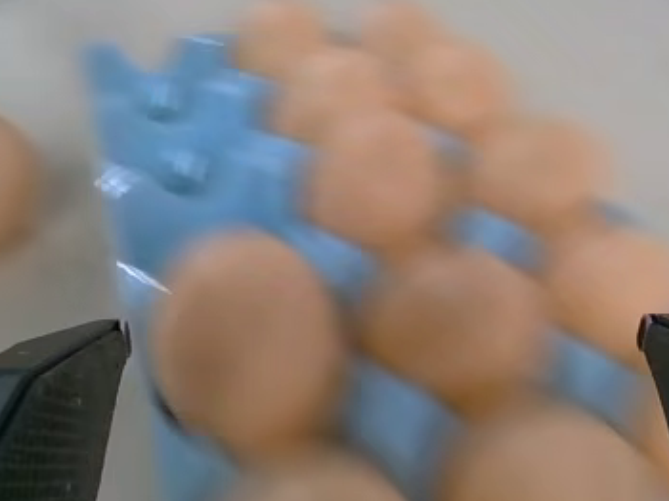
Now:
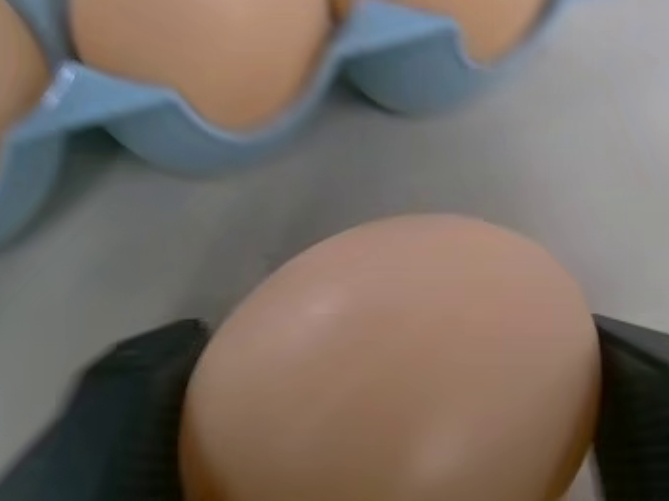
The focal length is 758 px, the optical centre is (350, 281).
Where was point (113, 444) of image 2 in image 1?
on the gripper
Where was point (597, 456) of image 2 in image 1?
on the gripper
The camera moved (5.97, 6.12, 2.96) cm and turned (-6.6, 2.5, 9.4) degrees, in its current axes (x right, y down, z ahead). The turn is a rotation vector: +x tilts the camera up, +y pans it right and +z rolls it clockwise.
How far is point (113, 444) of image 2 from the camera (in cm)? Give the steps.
Match in image 1: it moves with the camera, so can't triangulate
Depth by eye: about 6.7 cm
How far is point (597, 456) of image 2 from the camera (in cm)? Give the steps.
Match in image 1: it moves with the camera, so can't triangulate
Depth by eye: about 9.0 cm
